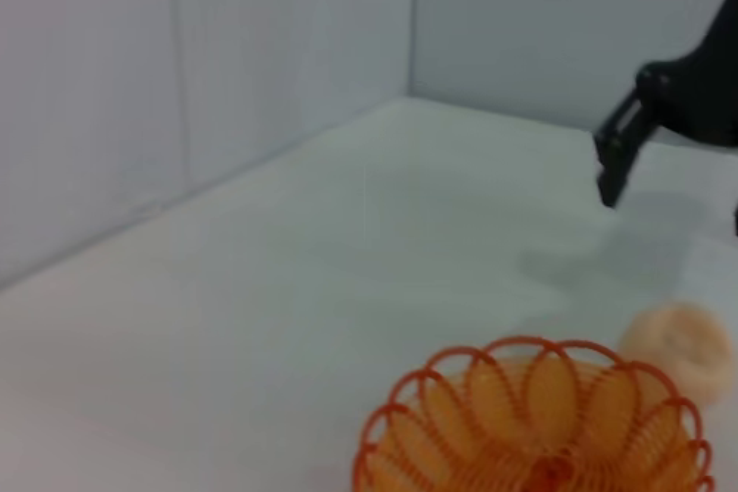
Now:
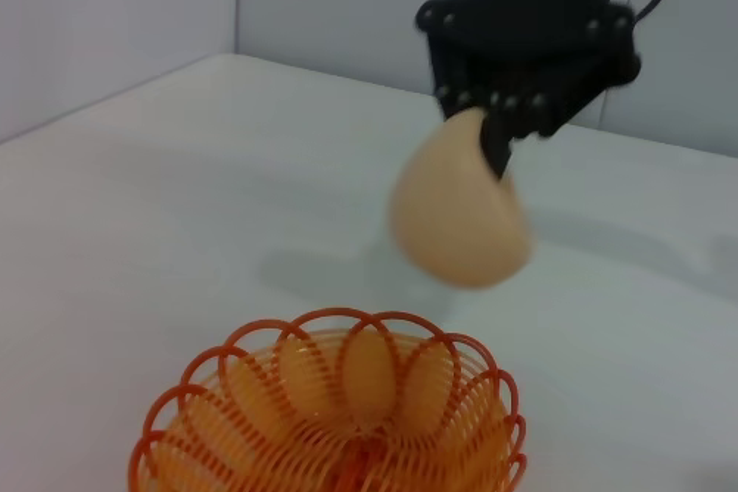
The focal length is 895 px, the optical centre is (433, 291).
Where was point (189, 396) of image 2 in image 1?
[395, 414]
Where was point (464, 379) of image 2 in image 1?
[646, 405]
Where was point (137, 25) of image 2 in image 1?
[327, 78]
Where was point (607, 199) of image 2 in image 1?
out of view
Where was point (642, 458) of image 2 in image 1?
out of view
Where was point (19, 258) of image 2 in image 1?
[236, 290]
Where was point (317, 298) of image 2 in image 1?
[497, 327]
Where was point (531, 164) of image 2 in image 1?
[700, 196]
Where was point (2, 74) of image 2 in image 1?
[216, 127]
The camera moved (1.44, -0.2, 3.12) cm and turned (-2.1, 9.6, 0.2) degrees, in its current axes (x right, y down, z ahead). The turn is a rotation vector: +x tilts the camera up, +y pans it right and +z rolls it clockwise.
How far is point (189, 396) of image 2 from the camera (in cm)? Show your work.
In image 1: (395, 414)
Lens distortion: small
Corrected for the turn = (395, 414) rotated by (2.1, -9.6, -0.2) degrees = (243, 383)
Shift in x = 243 - 189 = 54 px
Pixels from centre = 243 - 433 = -190 px
Depth = (focal length * move right - pixels from centre * move ahead) / shift = (895 * 1.44 - (-190) * 3.12) / 54 = (1288.8 - (-592.8)) / 54 = 1881.6 / 54 = 34.8 cm
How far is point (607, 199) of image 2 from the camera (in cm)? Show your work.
In image 1: out of view, so can't triangulate
Depth by eye: about 72.9 cm
